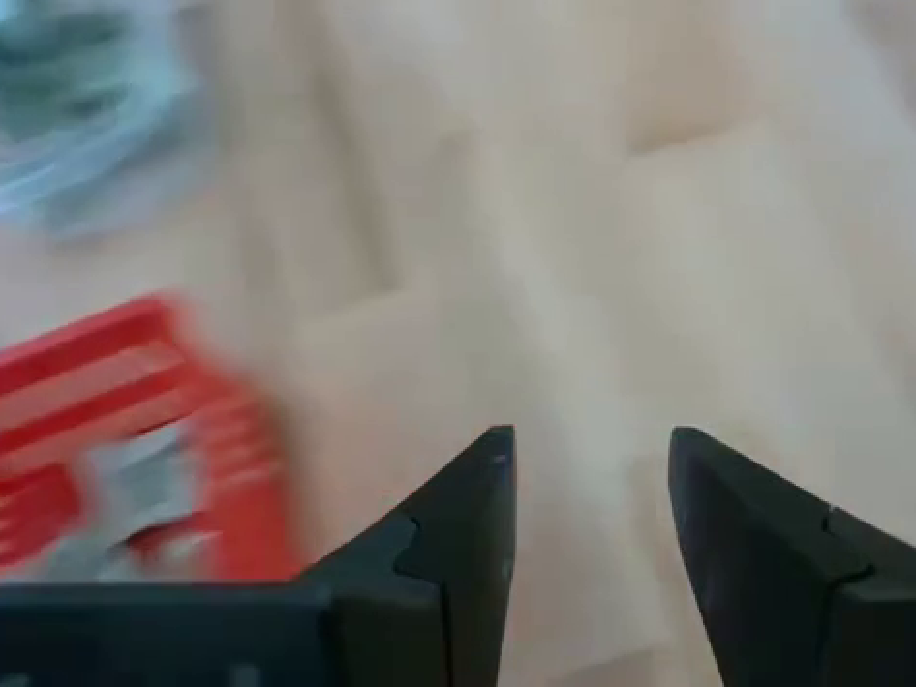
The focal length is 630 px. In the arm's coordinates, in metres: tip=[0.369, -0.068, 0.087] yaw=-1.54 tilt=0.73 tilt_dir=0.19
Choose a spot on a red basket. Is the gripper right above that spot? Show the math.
Red basket: at (109, 378)
Spot straight below the gripper: (613, 508)
Gap right in the picture ~ -0.137 m
Gap up in the picture ~ 0.033 m
Picture right, in the arm's axes = (cos(yaw), sin(yaw)) = (cos(-1.54), sin(-1.54)) = (0.031, -1.000)
Picture up, in the arm's axes = (-sin(yaw), cos(yaw)) = (1.000, 0.031)
Move = gap right * picture right + gap up * picture up = -0.137 * (0.031, -1.000) + 0.033 * (1.000, 0.031) = (0.029, 0.138) m
Goal = tip + move = (0.369, -0.068) + (0.029, 0.138) = (0.398, 0.070) m
Distance to move = sqrt(0.029**2 + 0.138**2) = 0.141 m
Lined up (within 0.02 m)? 0.141 >= 0.02, so no
